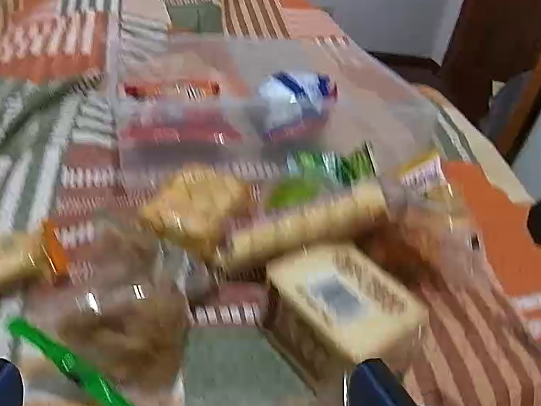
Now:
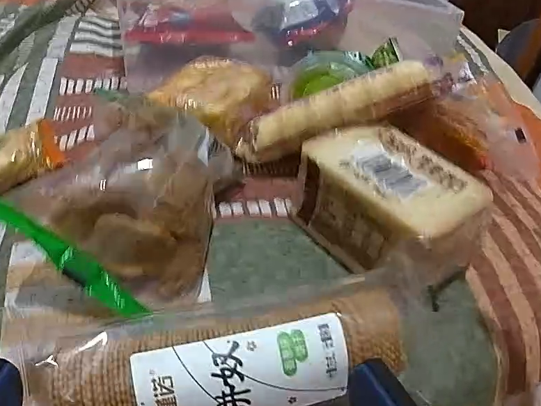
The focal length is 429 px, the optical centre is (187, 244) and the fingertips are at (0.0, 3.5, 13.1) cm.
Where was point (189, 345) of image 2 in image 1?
out of view
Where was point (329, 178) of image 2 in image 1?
[286, 302]
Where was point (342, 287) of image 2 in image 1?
out of view
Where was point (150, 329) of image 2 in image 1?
out of view
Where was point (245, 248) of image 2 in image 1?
[215, 353]
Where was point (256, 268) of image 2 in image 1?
[222, 370]
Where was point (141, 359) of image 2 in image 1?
out of view
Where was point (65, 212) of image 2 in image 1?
[67, 328]
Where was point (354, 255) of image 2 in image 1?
[304, 364]
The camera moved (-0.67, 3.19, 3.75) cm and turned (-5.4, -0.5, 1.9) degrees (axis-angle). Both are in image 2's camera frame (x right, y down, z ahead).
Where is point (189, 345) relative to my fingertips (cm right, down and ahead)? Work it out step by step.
Same point in image 1: out of view, so can't triangulate
Depth ~ 11.2 cm
Right of the camera = (x - centre x) * depth / focal length = (189 - 187) * 11.2 / 429 = 0.1 cm
Down from the camera = (y - centre y) * depth / focal length = (345 - 244) * 11.2 / 429 = 2.6 cm
From the fingertips = (right, down, depth) - fingertips = (0.1, 2.6, 11.2) - (0.0, 3.5, 13.1) = (0.1, -0.9, -1.9) cm
Between the fingers? maybe
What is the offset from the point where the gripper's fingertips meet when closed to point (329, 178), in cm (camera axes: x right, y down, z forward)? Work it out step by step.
Same point in image 1: (286, 302)
Lens distortion: small
Corrected for the turn = (286, 302) rotated by (5.4, 0.5, -1.9) degrees = (290, 258)
Parallax in y = 258 - 178 = 80 px
Pixels from centre = 258 - 244 = 14 px
Depth = (focal length * move down - pixels from centre * move ahead) / parallax = (429 * 3.19 - 14 * 3.75) / 80 = (1368.51 - 52.5) / 80 = 1316.01 / 80 = 16.5 cm
Right of the camera ~ 5.7 cm
Down from the camera ~ -2.7 cm
From the fingertips = (right, down, depth) - fingertips = (5.7, -2.7, 16.5) - (0.0, 3.5, 13.1) = (5.7, -6.2, 3.4) cm
Between the fingers? no
